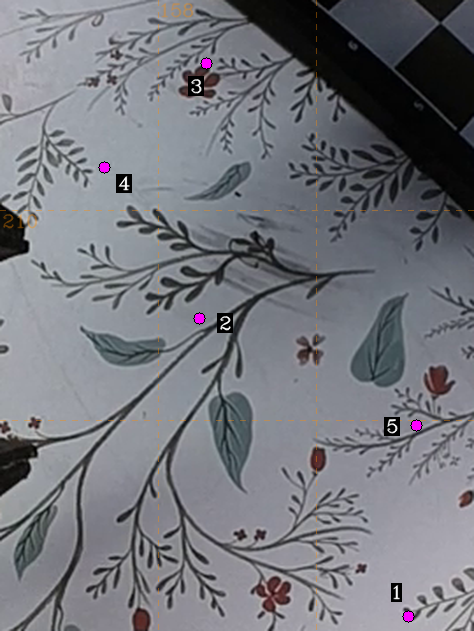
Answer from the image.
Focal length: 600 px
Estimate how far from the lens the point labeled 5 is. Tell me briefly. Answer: Roughly 0.205 meters.
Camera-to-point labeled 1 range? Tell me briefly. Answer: Roughly 0.199 meters.
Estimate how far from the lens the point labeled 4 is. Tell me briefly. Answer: 0.197 meters.
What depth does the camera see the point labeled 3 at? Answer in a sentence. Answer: It's about 0.204 meters away.
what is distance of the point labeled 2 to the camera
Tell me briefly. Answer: Roughly 0.198 meters.
